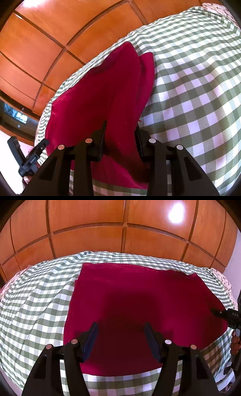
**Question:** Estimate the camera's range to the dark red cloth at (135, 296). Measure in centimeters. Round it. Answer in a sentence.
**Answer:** The camera sees the dark red cloth at (135, 296) at a depth of 20 cm.

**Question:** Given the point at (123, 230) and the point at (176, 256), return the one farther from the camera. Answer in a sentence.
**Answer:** Of the point at (123, 230) and the point at (176, 256), the one sitting further away is the point at (176, 256).

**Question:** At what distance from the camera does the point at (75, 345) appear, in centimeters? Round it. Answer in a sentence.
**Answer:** From the lens, the point at (75, 345) is about 7 cm away.

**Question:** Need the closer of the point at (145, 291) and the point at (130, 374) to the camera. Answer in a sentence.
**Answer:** The point at (145, 291) and the point at (130, 374) differ in depth, and the closer of them is the point at (130, 374).

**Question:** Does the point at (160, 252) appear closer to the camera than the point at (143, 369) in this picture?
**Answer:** No

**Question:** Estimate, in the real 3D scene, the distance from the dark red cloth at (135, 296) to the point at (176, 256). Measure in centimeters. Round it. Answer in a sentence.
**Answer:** A string stretched from the dark red cloth at (135, 296) to the point at (176, 256) would measure 50 cm.

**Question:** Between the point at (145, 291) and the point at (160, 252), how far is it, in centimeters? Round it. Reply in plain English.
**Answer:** Straight-line distance, the point at (160, 252) to the point at (145, 291): 39 cm.

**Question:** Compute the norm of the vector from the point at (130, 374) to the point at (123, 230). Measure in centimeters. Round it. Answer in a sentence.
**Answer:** Between the point at (130, 374) and the point at (123, 230), the distance is 51 cm.

